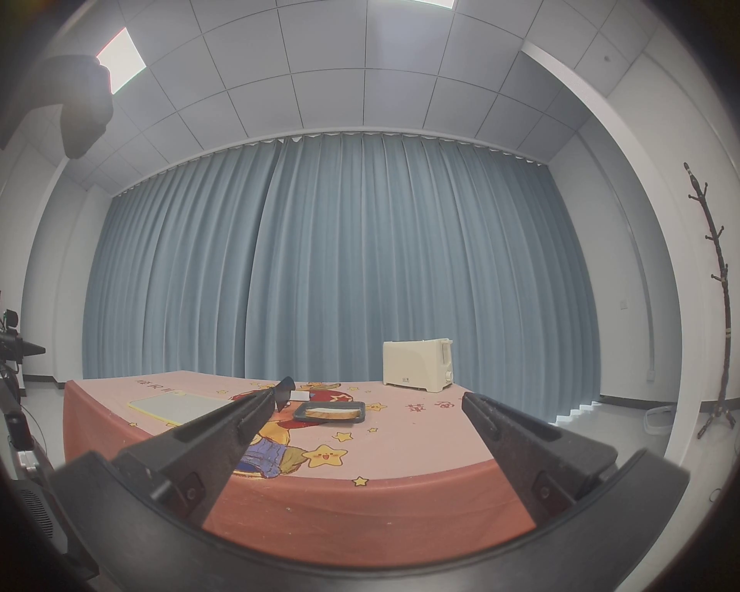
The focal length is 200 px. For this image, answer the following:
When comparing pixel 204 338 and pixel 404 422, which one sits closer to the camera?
pixel 404 422

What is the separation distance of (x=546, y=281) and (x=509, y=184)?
1.034 m

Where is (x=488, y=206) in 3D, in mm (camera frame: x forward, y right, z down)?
(1541, 1061, -807)

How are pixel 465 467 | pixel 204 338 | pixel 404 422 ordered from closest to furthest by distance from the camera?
1. pixel 465 467
2. pixel 404 422
3. pixel 204 338

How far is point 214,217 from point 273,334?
3.840 ft

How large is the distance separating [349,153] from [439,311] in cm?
158.7

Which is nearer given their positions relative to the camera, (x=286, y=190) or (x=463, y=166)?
(x=286, y=190)

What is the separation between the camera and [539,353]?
4.199ft

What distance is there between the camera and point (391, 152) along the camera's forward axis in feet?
5.325

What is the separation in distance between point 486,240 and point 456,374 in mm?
1075

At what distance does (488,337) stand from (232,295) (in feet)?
6.119

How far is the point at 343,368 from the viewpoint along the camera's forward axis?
48.16 inches

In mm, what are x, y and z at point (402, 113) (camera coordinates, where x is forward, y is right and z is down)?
(1474, 306, -1731)

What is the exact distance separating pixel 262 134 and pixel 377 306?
2.097m

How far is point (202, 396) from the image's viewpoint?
42.1cm

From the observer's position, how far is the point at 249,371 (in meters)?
1.147

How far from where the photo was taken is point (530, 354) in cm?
127.9

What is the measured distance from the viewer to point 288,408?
435mm

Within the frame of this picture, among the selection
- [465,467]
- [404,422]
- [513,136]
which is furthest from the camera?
[513,136]

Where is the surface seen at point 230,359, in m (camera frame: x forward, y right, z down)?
(1.174, -0.960, 0.434)

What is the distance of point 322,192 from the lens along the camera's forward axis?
148.3cm

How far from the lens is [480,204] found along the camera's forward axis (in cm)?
154.0

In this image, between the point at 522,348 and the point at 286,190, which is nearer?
the point at 522,348
